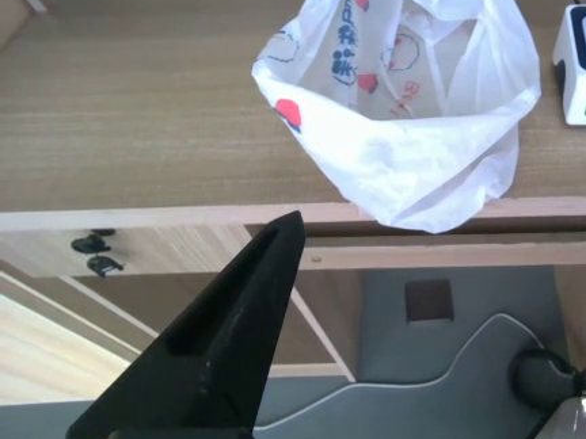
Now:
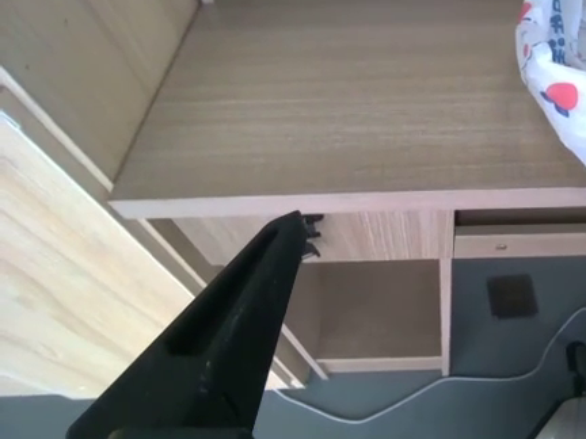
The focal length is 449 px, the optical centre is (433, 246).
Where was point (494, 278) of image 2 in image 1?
[413, 283]
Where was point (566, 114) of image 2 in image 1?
[298, 130]
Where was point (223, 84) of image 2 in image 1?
[27, 97]
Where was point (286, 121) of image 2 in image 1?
[77, 135]
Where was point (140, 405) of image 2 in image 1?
on the gripper
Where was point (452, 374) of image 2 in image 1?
[359, 380]
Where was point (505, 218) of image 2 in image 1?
[316, 230]
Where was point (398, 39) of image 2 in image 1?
[219, 51]
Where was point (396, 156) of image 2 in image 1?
[172, 171]
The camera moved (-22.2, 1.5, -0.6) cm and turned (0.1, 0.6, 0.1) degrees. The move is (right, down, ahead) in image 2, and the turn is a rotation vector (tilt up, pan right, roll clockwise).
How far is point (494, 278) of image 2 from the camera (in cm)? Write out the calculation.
Match in image 1: (413, 283)
Lens distortion: small
With the camera's turn undone = (413, 283) rotated by (-0.1, -0.6, -0.1) degrees = (408, 284)
Disparity in x = 408 - 494 = -86 px
Pixels from centre = 408 - 433 = -25 px
Depth = (focal length * move right - pixels from centre * move ahead) / disparity = (449 * (-22.2) - (-25) * (-0.6)) / (-86) = (-9967.8 - 15) / (-86) = -9982.8 / (-86) = 116.1 cm
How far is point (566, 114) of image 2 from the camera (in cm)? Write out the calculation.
Match in image 1: (298, 130)
Lens distortion: small
With the camera's turn undone = (298, 130) rotated by (-0.1, -0.6, -0.1) degrees = (293, 131)
Disparity in x = 293 - 566 = -273 px
Pixels from centre = 293 - 433 = -140 px
Depth = (focal length * move right - pixels from centre * move ahead) / disparity = (449 * (-22.2) - (-140) * (-0.6)) / (-273) = (-9967.8 - 84) / (-273) = -10051.8 / (-273) = 36.8 cm
